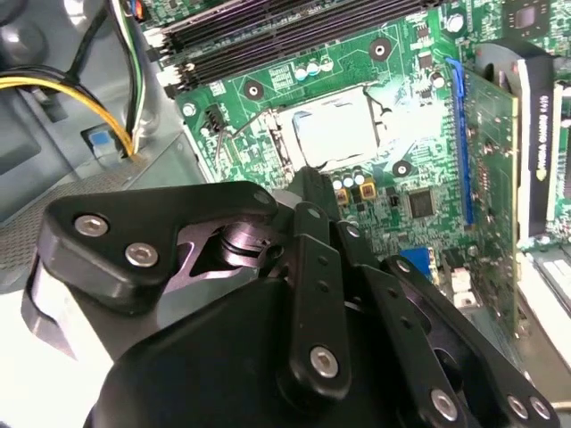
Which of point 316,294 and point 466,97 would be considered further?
point 466,97

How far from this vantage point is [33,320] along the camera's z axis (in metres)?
0.081

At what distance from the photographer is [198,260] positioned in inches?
4.18

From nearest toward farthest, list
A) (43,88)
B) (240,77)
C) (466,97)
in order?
(466,97) < (240,77) < (43,88)

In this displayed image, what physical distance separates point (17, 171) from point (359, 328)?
24.8cm

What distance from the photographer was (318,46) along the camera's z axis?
0.196 m

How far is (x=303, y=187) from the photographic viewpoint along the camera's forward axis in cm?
14.6

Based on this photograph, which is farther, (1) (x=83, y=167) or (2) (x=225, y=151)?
(1) (x=83, y=167)

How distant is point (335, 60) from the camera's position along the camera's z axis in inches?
7.82

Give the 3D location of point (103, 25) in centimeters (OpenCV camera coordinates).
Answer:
(-10.9, -11.2, 21.0)

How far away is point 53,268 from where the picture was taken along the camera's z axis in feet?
0.230

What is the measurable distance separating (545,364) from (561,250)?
94mm

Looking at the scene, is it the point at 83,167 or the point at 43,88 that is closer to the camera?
the point at 43,88

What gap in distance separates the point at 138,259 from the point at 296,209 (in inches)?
2.37

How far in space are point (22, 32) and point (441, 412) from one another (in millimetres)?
288

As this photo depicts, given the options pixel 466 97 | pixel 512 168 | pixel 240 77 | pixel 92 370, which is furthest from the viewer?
pixel 240 77

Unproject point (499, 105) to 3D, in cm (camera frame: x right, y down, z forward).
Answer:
(9.0, -4.5, 14.7)

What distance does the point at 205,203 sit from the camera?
3.87 inches

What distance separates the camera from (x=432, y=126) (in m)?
0.212

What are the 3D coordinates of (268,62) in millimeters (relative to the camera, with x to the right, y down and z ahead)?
(-10, -86, 202)

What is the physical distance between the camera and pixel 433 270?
0.863 feet

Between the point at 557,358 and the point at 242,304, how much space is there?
0.205m

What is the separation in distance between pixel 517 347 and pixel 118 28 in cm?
29.5
